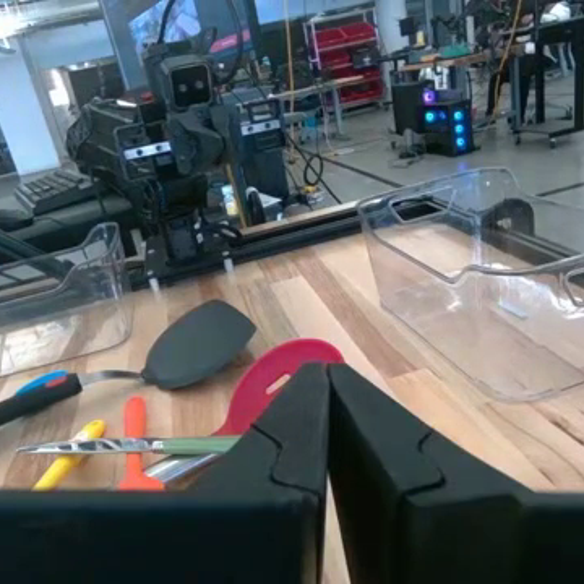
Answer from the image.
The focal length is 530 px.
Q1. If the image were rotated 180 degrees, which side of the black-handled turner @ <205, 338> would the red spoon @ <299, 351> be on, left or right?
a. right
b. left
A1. b

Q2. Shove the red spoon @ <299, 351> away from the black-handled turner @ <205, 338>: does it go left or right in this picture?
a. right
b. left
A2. a

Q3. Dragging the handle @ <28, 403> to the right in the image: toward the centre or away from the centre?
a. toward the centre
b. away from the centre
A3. a

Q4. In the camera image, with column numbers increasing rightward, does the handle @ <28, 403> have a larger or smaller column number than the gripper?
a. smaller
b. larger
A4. a

